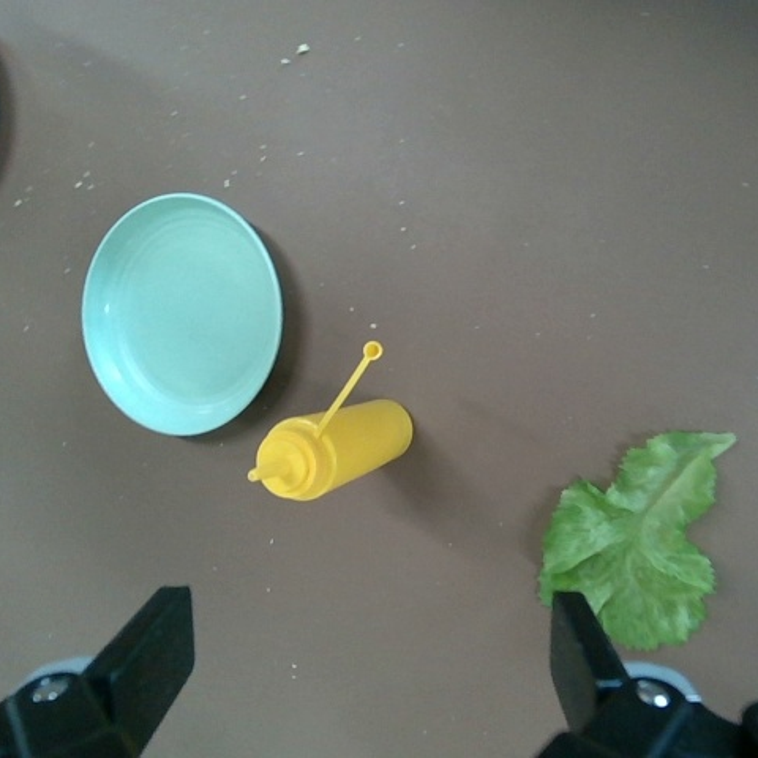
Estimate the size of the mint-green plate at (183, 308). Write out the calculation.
Physical span ≈ 19.8 cm
Edge pixels: (182, 195), (182, 435)
Span in the image = 435 - 195 = 240 px
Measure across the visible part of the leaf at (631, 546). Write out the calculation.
Physical span ≈ 14.0 cm
Edge pixels: (618, 641), (646, 444)
Span in the image = √((646 - 618)² + (641 - 444)²) = 199 px
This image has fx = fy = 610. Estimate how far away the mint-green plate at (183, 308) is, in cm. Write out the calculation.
Distance from the camera = focal length × physical span / span in the image = 610 × 19.8 / 240 = 50.3 cm
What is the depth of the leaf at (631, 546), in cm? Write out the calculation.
Distance from the camera = focal length × physical span / span in the image = 610 × 14.0 / 199 = 42.9 cm
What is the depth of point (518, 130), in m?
0.434
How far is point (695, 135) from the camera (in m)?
0.399
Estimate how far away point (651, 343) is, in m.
0.414
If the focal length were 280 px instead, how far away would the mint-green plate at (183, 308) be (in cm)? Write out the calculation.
Distance from the camera = focal length × physical span / span in the image = 280 × 19.8 / 240 = 23.1 cm
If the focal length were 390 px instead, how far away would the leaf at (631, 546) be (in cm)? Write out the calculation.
Distance from the camera = focal length × physical span / span in the image = 390 × 14.0 / 199 = 27.4 cm
